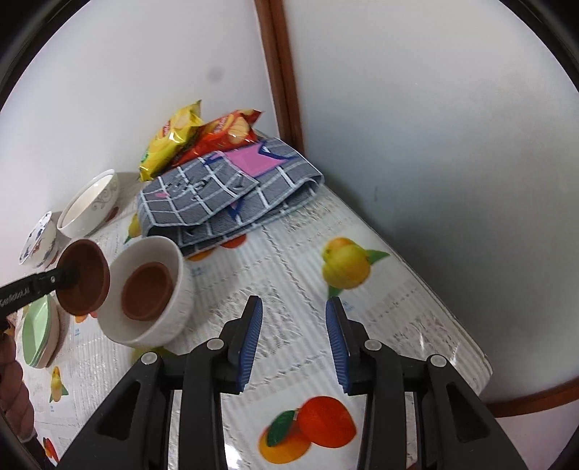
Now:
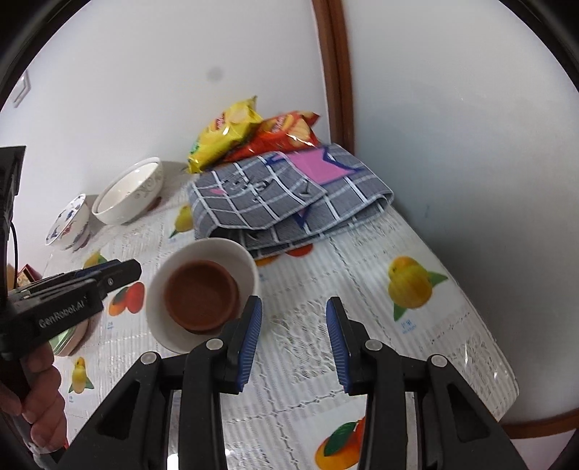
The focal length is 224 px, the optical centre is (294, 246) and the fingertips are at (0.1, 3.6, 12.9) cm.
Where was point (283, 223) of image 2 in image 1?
[217, 218]
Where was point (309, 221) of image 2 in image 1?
[242, 212]
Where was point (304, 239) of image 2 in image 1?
[237, 230]
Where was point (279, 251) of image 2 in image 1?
[215, 244]
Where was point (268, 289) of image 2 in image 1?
[205, 282]
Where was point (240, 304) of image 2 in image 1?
[174, 299]
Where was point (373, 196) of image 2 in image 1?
[300, 180]
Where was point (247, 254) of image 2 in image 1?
[176, 249]
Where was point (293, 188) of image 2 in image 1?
[228, 184]
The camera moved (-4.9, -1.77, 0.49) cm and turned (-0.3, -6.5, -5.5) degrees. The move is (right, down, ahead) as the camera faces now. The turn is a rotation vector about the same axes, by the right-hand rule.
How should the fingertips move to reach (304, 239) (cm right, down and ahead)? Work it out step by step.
Match in image 1: (237, 230)
Lens distortion: small
Corrected for the turn = (237, 230) rotated by (0.3, 6.5, 5.5) degrees = (265, 225)
Disparity in x = 265 - 304 = -39 px
Pixels from centre = 265 - 294 = -29 px
Depth = (focal length × move right - pixels from centre × move ahead) / disparity = (224 × (-4.9) - (-29) × 0.49) / (-39) = (-1097.6 - (-14.21)) / (-39) = -1083.39 / (-39) = 27.8 cm
Right of the camera = (x - centre x) × depth / focal length = (304 - 294) × 27.8 / 224 = 1.2 cm
Down from the camera = (y - centre y) × depth / focal length = (239 - 246) × 27.8 / 224 = -0.9 cm
Offset = (right, down, depth) - fingertips = (1.2, -0.9, 27.8) - (0.1, 3.6, 12.9) = (1.1, -4.5, 14.9) cm
If I closed now, would that point be between the fingertips? no
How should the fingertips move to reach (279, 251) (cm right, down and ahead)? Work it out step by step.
Match in image 1: (215, 244)
Lens distortion: too large to triangulate
Depth by eye ≈ 26.7 cm
Right of the camera = (x - centre x) × depth / focal length = (279 - 294) × 26.7 / 224 = -1.8 cm
Down from the camera = (y - centre y) × depth / focal length = (251 - 246) × 26.7 / 224 = 0.6 cm
Offset = (right, down, depth) - fingertips = (-1.8, 0.6, 26.7) - (0.1, 3.6, 12.9) = (-1.9, -3.0, 13.8) cm
If I closed now, would that point be between the fingertips? no
